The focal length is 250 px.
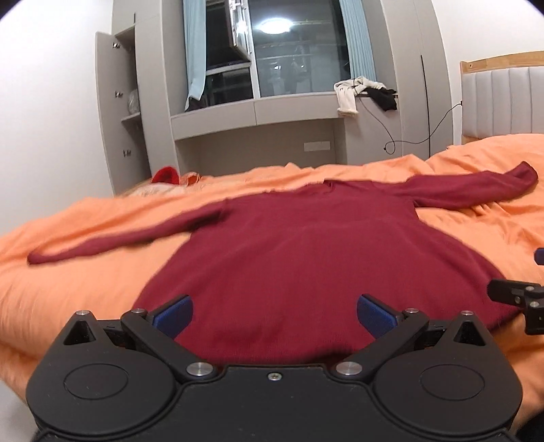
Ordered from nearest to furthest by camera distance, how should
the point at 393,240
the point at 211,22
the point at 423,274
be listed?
the point at 423,274, the point at 393,240, the point at 211,22

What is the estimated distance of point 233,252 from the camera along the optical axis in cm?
31.0

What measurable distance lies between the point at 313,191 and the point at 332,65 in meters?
2.532

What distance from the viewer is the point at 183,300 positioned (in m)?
0.128

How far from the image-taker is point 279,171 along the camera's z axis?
1320mm

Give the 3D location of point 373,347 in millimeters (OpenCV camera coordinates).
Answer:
(31, 36, 73)

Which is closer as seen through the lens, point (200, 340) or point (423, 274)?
point (200, 340)

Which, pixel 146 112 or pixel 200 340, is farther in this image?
pixel 146 112

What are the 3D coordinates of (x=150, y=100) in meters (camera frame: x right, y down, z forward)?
(-1.090, -1.151, 1.737)

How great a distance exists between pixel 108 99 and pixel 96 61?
417mm

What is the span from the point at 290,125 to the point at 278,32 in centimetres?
121.7

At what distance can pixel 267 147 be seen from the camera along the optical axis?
2.380m

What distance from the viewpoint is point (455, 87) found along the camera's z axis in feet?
4.858

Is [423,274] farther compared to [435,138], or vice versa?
[435,138]

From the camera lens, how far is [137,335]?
0.248 ft

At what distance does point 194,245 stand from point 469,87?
1.785m

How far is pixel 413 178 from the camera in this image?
544 mm

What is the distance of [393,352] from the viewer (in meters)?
0.070

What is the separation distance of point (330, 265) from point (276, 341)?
0.120 m

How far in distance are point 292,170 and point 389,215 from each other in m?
0.968

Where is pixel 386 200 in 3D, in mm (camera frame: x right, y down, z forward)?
(220, -72, 484)

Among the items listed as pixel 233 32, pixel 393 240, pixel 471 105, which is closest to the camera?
pixel 393 240

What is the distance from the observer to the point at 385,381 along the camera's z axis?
5.5cm
